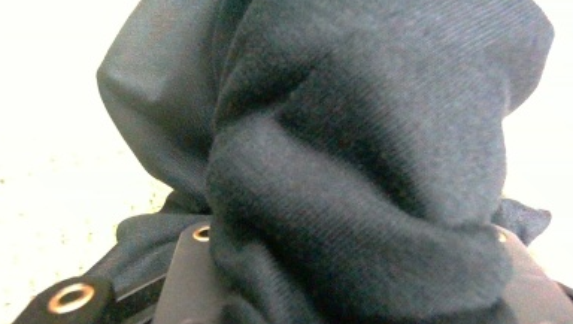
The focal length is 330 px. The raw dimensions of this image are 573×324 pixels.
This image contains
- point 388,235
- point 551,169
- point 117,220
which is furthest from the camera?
point 551,169

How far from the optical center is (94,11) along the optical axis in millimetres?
233

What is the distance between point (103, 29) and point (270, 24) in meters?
0.220

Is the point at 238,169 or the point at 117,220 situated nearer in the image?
the point at 238,169

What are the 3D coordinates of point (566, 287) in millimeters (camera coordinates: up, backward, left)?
(-27, -66, -60)

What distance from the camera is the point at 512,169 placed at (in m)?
0.279

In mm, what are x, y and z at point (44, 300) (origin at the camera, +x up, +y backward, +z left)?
(-27, -64, 47)

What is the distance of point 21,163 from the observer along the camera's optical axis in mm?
198

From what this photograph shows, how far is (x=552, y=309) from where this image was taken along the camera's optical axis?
0.059 m

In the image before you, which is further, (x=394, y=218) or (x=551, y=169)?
(x=551, y=169)

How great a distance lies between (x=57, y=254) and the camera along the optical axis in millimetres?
188

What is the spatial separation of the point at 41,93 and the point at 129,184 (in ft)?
0.268

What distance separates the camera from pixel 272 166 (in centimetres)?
6.1

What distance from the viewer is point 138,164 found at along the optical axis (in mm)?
212

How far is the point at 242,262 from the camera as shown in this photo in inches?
2.54

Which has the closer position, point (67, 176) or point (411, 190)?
point (411, 190)

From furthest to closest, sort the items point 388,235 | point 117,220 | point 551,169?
point 551,169 → point 117,220 → point 388,235

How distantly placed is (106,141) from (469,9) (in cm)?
21.5

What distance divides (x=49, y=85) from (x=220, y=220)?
209 millimetres

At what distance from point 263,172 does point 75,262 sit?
0.182 meters

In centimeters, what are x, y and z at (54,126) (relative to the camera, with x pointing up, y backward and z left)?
(2.3, -20.8, 14.6)

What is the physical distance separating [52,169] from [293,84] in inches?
7.89

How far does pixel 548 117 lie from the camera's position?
296 millimetres
